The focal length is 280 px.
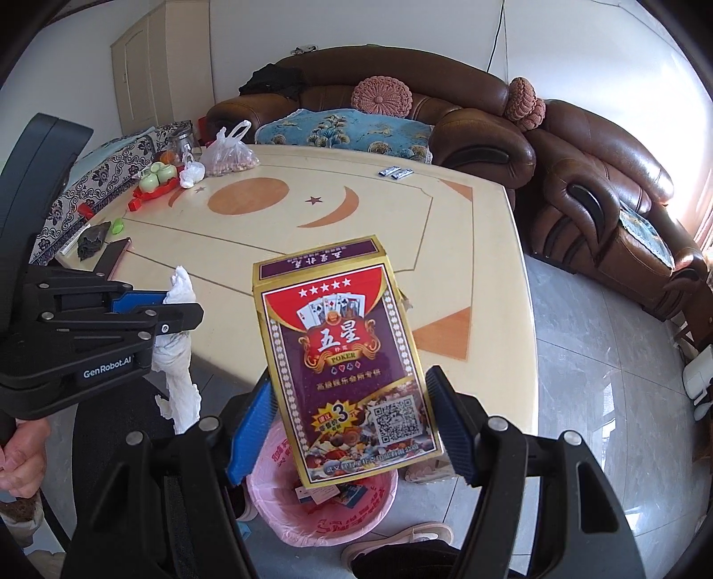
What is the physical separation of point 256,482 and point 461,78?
6.613 feet

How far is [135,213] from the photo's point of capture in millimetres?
578

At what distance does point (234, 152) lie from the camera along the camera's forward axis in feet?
2.209

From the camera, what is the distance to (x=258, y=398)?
8.4 cm

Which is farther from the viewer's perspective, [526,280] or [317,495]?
[317,495]

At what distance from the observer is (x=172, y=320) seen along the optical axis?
136 mm

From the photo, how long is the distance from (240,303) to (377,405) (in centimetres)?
32.9

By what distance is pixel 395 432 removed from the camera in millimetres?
96

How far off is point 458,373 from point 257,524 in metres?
0.642

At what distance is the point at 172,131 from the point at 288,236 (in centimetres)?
189.3

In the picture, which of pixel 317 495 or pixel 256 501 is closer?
pixel 256 501

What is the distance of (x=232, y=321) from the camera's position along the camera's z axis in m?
0.356

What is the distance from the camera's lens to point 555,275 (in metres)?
1.154

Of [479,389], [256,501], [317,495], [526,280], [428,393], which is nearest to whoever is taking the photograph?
[428,393]

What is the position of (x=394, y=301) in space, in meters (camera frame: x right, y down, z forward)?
(0.017, 0.000, 0.109)

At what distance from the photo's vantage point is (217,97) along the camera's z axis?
6.495ft

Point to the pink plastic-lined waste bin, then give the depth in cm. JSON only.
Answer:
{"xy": [325, 509], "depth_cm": 49.6}

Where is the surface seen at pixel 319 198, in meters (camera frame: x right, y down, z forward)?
(-0.074, -0.228, 0.580)

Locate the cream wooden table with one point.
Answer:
(357, 232)
